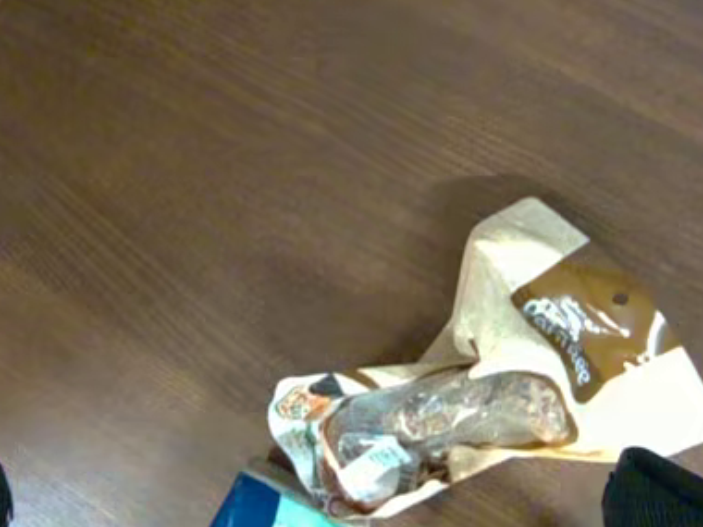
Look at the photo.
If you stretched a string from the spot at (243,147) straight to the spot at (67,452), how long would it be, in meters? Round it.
0.22 m
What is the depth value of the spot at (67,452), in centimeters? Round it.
37 cm
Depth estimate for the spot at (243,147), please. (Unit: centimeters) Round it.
39 cm
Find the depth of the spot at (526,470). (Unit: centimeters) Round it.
34 cm
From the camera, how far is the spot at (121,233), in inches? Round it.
15 in
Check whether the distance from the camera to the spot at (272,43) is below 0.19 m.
no
